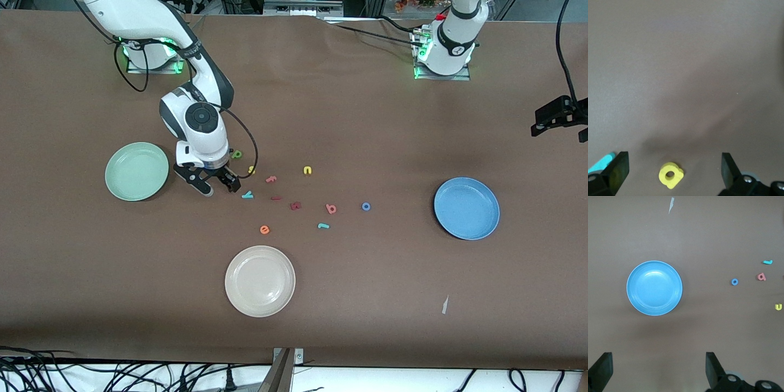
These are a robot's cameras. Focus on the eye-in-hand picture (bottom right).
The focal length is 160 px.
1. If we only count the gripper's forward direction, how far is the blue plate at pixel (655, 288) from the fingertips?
The along-axis distance from the fingertips to the blue plate at pixel (655, 288) works out to 418 mm.
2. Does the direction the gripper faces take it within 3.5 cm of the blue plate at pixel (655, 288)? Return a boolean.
False
